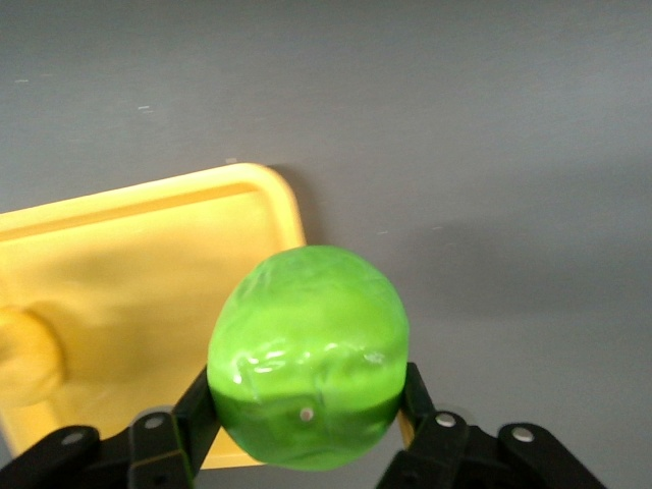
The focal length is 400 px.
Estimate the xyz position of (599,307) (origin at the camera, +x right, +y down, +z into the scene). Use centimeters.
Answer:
(21.6, 4.9, 31.2)

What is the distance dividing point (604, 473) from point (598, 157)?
0.28 metres

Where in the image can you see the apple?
(306, 358)

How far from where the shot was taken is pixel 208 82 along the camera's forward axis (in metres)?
0.30

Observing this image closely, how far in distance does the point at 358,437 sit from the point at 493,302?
0.23m

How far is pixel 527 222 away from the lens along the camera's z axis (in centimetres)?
30.1

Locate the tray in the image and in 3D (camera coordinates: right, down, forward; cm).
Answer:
(133, 275), at (-17.4, 2.6, 35.0)

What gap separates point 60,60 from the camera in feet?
1.01

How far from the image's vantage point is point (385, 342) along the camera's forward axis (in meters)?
0.12

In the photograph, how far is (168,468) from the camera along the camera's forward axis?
8.6cm

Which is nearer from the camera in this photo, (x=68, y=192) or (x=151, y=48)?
(x=151, y=48)

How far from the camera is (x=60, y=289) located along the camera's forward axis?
363 mm

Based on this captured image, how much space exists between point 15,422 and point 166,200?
27.8 centimetres

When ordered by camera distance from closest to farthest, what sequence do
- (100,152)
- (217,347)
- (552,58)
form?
(217,347)
(552,58)
(100,152)

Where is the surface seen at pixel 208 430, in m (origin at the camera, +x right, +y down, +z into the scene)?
(-0.041, 0.063, 0.134)

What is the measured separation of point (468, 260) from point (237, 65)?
0.23m

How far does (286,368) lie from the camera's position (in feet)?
0.38

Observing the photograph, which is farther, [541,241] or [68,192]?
[68,192]

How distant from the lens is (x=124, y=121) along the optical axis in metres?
0.32
